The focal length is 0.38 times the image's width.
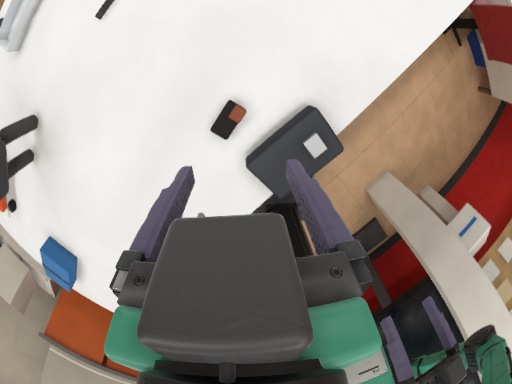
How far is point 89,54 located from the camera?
29.4cm

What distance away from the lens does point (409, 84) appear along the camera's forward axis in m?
1.026

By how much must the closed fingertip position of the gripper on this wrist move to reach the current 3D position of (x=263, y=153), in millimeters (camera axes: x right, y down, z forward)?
(31, -70, 275)

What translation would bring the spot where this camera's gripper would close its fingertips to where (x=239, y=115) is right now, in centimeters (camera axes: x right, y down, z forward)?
(-2.2, -15.1, 24.2)

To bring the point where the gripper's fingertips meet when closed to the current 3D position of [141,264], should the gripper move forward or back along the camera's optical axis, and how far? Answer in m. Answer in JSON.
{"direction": "back", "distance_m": 0.106}

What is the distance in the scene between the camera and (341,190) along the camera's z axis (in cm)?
150.3

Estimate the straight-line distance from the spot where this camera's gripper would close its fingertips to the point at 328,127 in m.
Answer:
0.335

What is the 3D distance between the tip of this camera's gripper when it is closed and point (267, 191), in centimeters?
40.3

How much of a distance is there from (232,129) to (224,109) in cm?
5.2

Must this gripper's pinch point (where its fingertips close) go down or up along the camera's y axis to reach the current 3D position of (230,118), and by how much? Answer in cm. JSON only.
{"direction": "up", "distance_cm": 14.6}

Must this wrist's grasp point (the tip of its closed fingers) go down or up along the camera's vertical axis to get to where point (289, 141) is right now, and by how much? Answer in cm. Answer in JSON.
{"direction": "up", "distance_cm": 9.6}

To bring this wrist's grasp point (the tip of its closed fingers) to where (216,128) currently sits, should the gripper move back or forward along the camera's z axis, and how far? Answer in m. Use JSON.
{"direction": "forward", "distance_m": 0.270}

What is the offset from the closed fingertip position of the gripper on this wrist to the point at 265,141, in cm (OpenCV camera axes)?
(3.8, -10.6, 30.2)

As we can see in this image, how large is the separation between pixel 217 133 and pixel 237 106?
0.084 metres

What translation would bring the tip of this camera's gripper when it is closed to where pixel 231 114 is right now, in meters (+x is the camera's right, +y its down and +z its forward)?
(-0.040, -0.153, 0.239)

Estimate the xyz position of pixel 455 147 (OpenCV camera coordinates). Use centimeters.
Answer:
(224.7, -50.1, 132.7)

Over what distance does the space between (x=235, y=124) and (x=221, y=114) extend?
0.041m

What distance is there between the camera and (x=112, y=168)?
483 mm

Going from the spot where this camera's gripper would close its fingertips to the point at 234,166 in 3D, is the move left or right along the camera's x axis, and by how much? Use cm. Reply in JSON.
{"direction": "left", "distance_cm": 4.3}

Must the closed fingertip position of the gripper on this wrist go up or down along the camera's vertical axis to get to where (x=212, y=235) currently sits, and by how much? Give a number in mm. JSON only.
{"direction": "down", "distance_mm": 29}
